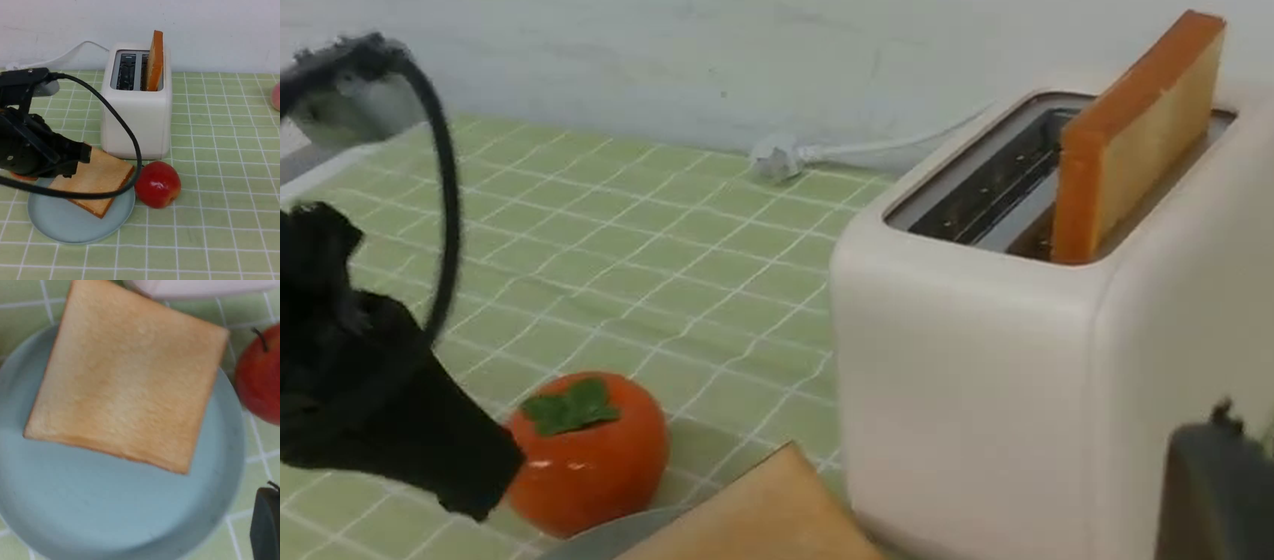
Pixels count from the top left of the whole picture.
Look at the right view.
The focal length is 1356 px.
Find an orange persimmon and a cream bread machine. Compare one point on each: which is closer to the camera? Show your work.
Orange persimmon: at (588, 447), depth ≈ 62.5 cm
Cream bread machine: at (1011, 380), depth ≈ 49.8 cm
Compare the depths: 49.8 < 62.5
Closer: cream bread machine
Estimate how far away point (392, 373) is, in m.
0.412
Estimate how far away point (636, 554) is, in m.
0.584
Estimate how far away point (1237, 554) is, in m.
0.089
